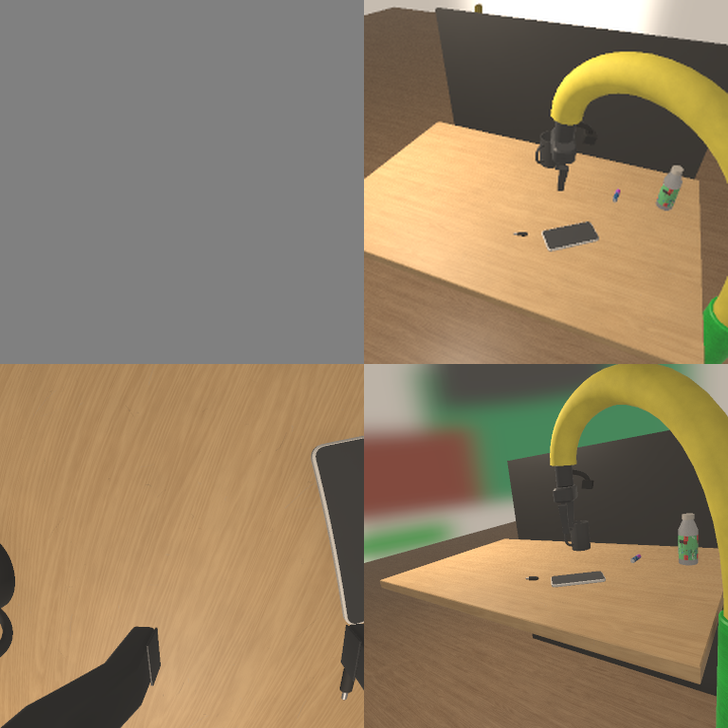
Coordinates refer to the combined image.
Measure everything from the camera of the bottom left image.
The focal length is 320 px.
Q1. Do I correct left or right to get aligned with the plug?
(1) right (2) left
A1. (1) right

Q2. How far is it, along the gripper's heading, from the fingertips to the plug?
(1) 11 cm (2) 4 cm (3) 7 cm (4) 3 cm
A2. (1) 11 cm

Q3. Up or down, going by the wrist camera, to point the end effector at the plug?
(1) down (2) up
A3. (1) down

